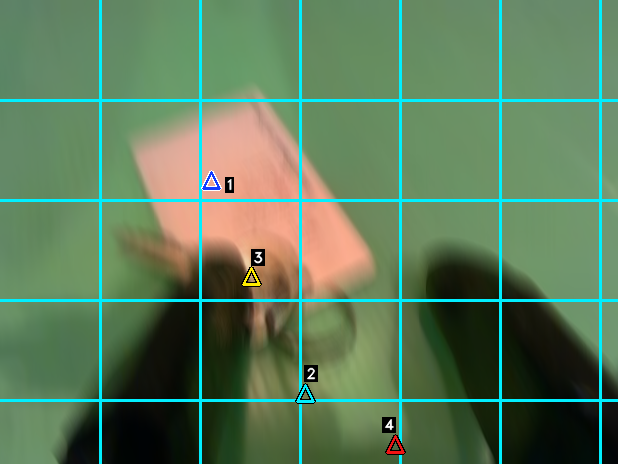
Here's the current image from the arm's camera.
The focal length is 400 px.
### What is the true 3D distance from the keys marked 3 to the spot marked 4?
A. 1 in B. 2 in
B. 2 in

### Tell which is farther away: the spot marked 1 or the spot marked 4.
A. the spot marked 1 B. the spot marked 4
A. the spot marked 1

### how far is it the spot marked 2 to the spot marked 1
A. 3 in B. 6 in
A. 3 in

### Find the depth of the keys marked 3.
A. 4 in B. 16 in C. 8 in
A. 4 in

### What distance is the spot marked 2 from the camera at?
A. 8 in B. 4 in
B. 4 in

